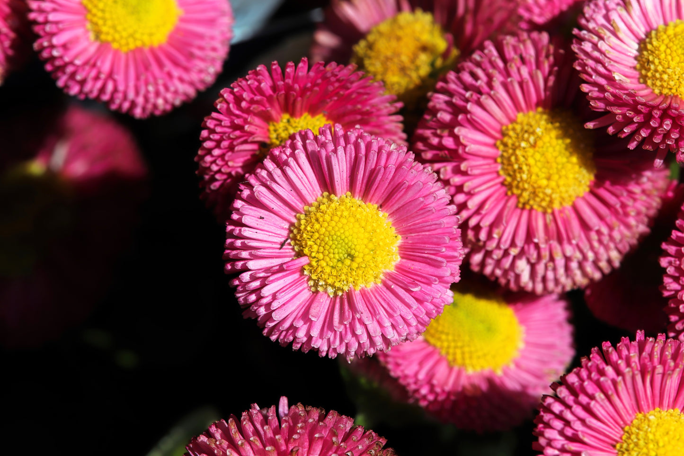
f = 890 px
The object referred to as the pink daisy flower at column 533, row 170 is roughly 0.042 m long.
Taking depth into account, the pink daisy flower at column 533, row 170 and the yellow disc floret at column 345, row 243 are 0.035 m apart.
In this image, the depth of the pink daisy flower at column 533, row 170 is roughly 0.147 m.
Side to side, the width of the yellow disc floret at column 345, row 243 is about 0.017 m.
